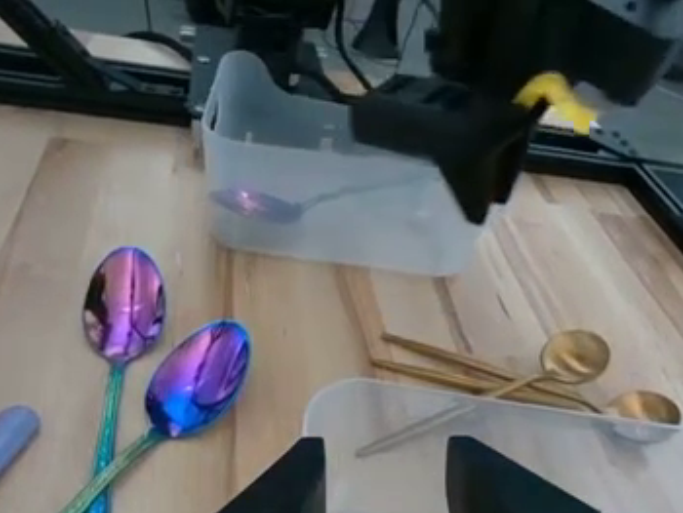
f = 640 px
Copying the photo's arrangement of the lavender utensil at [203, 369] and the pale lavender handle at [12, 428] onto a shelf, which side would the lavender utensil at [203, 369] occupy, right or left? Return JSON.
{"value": "right"}

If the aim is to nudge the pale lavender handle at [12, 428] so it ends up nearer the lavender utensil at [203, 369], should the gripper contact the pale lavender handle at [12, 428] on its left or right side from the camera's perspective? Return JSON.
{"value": "left"}

